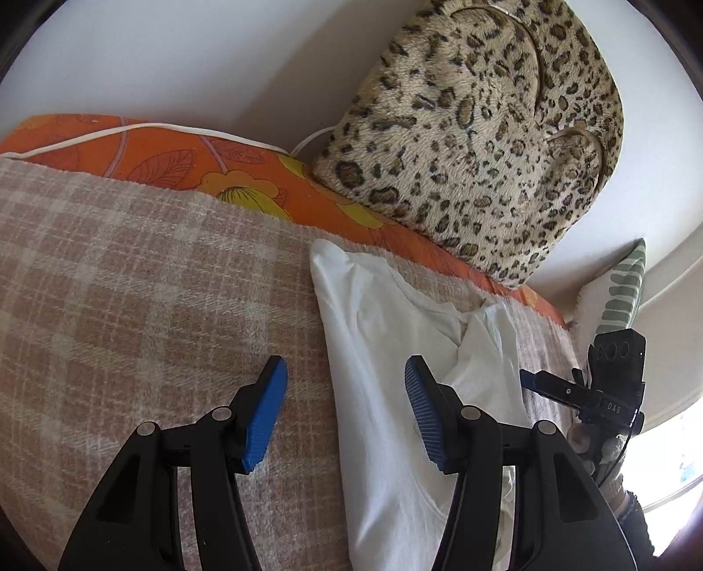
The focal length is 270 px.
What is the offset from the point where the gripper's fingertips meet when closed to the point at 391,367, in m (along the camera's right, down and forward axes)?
(0.027, 0.010, 0.023)

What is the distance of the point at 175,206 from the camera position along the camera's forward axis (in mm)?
130

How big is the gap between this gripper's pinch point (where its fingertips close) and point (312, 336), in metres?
0.02

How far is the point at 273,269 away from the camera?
149 mm

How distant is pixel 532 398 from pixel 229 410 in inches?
13.10

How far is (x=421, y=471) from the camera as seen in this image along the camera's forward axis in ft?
0.39

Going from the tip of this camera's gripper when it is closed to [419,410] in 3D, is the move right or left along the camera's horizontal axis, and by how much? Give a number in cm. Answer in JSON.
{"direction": "right", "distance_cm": 2.7}

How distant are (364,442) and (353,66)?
31.3 centimetres

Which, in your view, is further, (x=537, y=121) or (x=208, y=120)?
(x=208, y=120)

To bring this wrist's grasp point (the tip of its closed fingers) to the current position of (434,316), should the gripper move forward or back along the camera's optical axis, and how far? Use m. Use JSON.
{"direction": "forward", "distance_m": 0.073}

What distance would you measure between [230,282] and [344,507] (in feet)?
0.42

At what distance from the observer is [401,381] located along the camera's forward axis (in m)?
0.15

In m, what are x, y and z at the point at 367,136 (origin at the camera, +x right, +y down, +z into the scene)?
(0.017, -0.124, 0.193)

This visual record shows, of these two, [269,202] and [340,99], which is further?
[340,99]

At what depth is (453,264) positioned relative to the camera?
27.9 centimetres

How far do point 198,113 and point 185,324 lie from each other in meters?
0.26

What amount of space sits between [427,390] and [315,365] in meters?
0.06

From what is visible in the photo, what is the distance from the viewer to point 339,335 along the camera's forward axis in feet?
0.43

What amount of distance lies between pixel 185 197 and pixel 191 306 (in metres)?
0.07

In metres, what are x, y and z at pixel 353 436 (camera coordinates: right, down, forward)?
(0.003, 0.067, 0.112)

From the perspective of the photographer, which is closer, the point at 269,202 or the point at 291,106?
the point at 269,202

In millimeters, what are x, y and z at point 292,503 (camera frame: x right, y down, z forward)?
(-24, 94, 91)

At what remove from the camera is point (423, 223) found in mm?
251

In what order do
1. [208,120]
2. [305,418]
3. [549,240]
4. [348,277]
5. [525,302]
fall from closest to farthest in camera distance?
[305,418], [348,277], [208,120], [549,240], [525,302]

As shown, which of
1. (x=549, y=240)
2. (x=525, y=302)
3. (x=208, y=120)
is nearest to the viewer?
(x=208, y=120)

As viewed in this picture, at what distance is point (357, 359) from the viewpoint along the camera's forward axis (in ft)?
0.44

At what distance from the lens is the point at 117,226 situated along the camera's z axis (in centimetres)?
10.5
